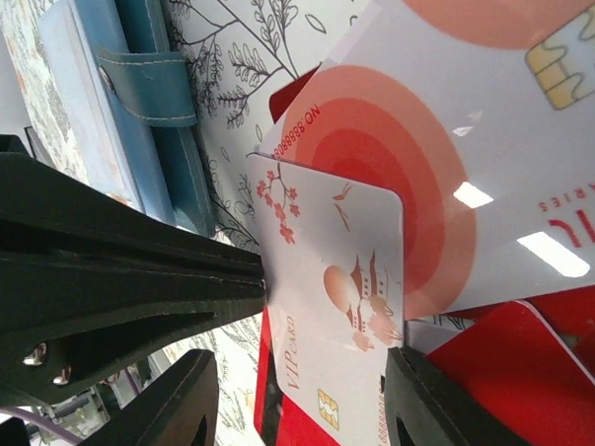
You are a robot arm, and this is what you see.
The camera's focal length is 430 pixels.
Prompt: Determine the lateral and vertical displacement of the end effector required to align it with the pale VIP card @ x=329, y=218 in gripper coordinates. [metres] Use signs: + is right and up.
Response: [0.005, 0.029]

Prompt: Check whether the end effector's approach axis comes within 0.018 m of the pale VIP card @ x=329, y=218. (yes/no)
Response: No.

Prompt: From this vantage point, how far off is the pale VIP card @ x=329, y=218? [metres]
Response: 0.100

